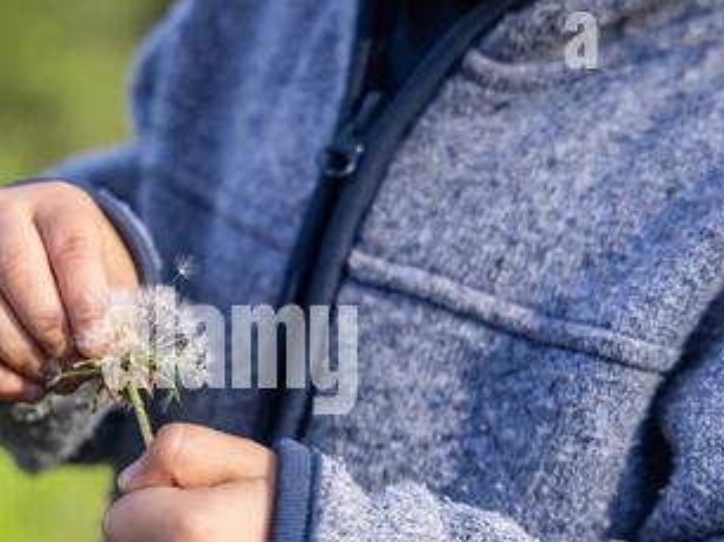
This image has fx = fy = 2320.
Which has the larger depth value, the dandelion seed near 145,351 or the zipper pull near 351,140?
the zipper pull
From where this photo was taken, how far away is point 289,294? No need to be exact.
63 centimetres
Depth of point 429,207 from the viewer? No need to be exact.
61 centimetres
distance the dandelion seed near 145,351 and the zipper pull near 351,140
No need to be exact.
13 centimetres
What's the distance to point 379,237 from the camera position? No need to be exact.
62 centimetres
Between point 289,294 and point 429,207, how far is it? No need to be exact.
4 centimetres
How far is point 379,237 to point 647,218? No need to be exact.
8 centimetres
